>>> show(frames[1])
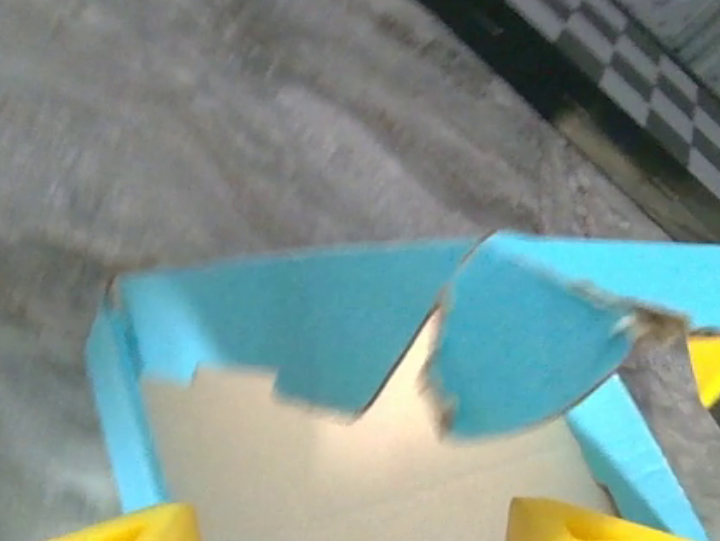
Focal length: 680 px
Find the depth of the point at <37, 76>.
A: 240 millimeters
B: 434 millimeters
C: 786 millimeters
A: 240 millimeters
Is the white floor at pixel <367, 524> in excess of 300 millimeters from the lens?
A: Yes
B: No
B: No
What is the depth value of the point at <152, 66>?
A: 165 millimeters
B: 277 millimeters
B: 277 millimeters
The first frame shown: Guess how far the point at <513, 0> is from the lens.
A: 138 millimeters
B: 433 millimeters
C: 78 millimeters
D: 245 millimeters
B: 433 millimeters
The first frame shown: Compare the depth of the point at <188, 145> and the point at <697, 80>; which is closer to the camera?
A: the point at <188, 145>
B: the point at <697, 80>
A: the point at <188, 145>
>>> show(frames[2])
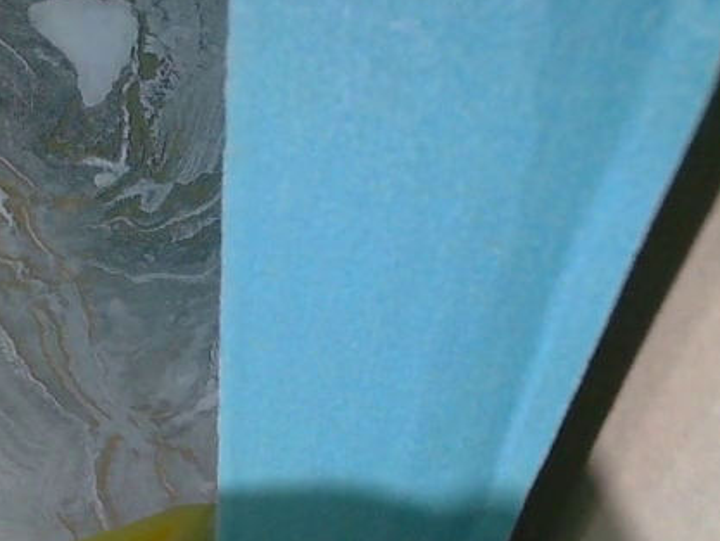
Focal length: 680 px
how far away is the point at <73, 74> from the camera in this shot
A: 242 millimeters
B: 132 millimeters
B: 132 millimeters
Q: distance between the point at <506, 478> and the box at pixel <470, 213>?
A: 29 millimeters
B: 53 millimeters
A: 29 millimeters
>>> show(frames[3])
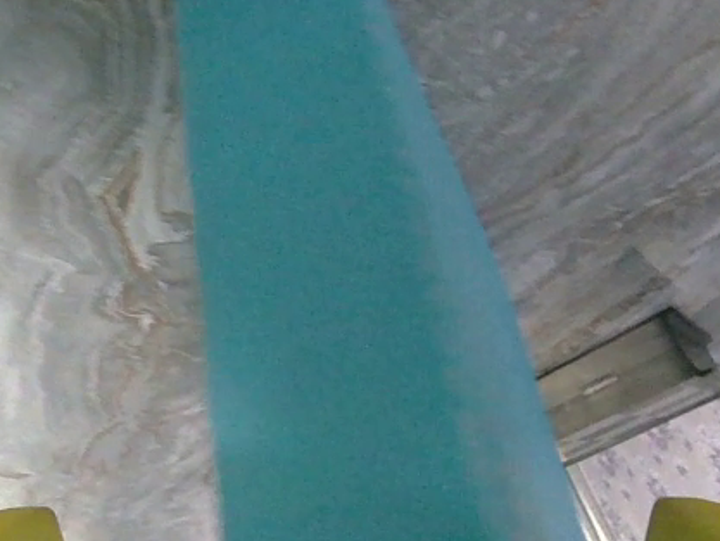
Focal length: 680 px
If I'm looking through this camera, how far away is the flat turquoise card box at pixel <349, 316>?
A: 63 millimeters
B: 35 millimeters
A: 63 millimeters
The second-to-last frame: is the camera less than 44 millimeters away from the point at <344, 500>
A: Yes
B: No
B: No
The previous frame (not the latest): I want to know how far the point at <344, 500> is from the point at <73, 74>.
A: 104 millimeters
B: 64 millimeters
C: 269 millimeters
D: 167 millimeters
A: 104 millimeters
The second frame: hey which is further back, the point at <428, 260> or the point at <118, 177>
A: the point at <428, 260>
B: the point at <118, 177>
B: the point at <118, 177>
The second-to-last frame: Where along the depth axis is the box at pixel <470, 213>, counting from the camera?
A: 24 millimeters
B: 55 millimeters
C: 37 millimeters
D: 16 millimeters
B: 55 millimeters
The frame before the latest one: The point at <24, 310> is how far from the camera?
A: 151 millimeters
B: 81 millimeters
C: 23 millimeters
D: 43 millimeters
A: 151 millimeters
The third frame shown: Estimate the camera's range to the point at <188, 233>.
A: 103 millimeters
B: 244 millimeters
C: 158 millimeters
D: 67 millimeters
C: 158 millimeters
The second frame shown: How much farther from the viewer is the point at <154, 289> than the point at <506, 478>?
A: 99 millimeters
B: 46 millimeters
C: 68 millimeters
A: 99 millimeters
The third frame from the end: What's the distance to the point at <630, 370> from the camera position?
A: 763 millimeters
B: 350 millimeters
B: 350 millimeters
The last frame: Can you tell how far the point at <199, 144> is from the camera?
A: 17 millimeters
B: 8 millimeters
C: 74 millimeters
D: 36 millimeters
C: 74 millimeters
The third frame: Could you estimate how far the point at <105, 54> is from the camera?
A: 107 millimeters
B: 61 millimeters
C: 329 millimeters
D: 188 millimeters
A: 107 millimeters
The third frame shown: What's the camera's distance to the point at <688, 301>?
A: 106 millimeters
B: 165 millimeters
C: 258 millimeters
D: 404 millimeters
D: 404 millimeters
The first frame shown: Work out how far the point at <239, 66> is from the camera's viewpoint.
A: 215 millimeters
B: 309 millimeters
B: 309 millimeters
